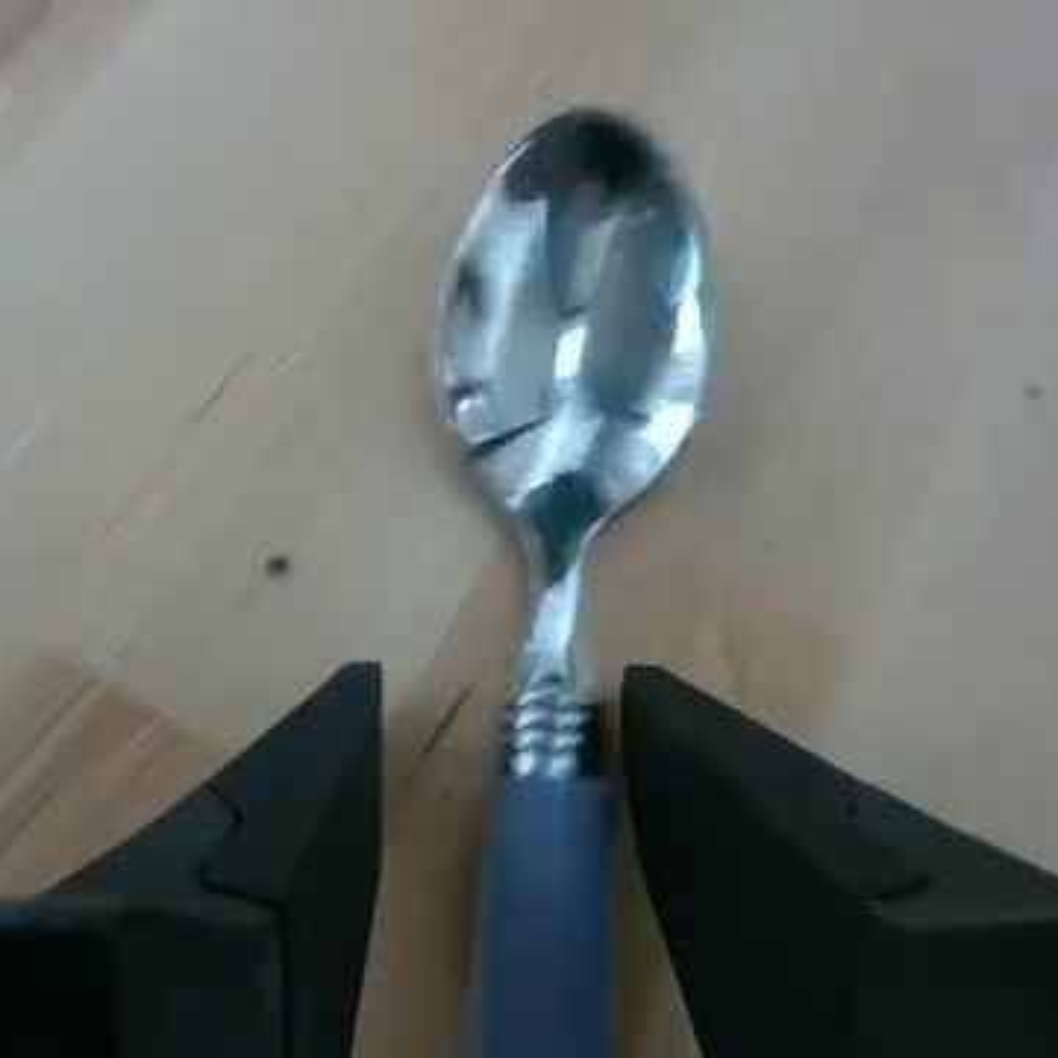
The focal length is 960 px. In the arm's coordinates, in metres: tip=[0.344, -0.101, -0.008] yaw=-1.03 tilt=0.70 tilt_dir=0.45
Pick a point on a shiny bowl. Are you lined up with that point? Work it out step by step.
Shiny bowl: pixel (574, 295)
Where the gripper would land if lowered vertically: (507, 703)
Offset right in the picture ≈ 0.007 m
Offset up in the picture ≈ 0.047 m
Picture right, in the arm's axes = (cos(yaw), sin(yaw)) = (cos(-1.03), sin(-1.03)) = (0.515, -0.857)
Picture up, in the arm's axes = (-sin(yaw), cos(yaw)) = (0.857, 0.515)
Move = offset right * picture right + offset up * picture up = 0.007 * (0.515, -0.857) + 0.047 * (0.857, 0.515) = (0.044, 0.018) m
Target = tip + move = (0.344, -0.101) + (0.044, 0.018) = (0.388, -0.083) m
Distance to move = sqrt(0.044^2 + 0.018^2) = 0.048 m
Lined up (within 0.02 m)? 0.048 >= 0.02, so no
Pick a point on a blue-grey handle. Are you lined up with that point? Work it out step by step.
Blue-grey handle: pixel (545, 880)
Where the gripper would land if lowered vertically: (507, 703)
Offset right in the picture ≈ 0.003 m
Offset up in the picture ≈ -0.019 m
Picture right, in the arm's axes = (cos(yaw), sin(yaw)) = (cos(-1.03), sin(-1.03)) = (0.515, -0.857)
Picture up, in the arm's axes = (-sin(yaw), cos(yaw)) = (0.857, 0.515)
Move = offset right * picture right + offset up * picture up = 0.003 * (0.515, -0.857) + (-0.019) * (0.857, 0.515) = (-0.015, -0.012) m
Target = tip + move = (0.344, -0.101) + (-0.015, -0.012) = (0.329, -0.113) m
Distance to move = sqrt((-0.015)^2 + (-0.012)^2) = 0.019 m
Lined up (within 0.02 m)? 0.019 < 0.02, so yes
